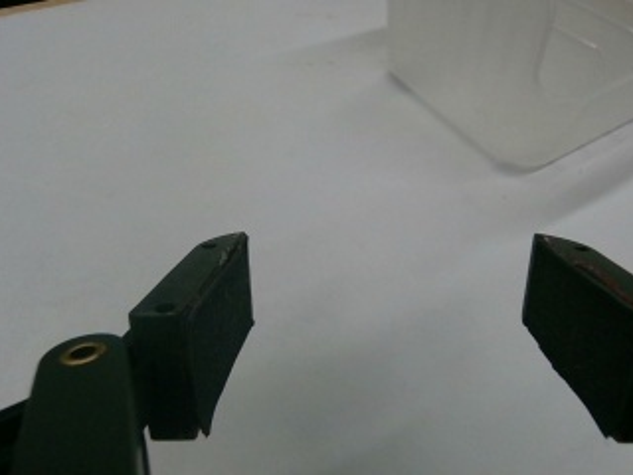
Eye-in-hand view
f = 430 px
Of the surface at (277, 402) and the surface at (307, 252), the one sitting further away is the surface at (307, 252).
From the viewpoint of this photo, the surface at (556, 70) is 195 millimetres away.
In the real scene, the tray at pixel (541, 90) and the surface at (115, 309) are separated by 203 millimetres, point to point.
The distance between the lens and the tray at pixel (541, 90) is 178 millimetres.
The z-distance from the camera to the surface at (115, 309) is 184 millimetres.
As far as I can tell, the surface at (382, 169) is 230 millimetres from the camera.
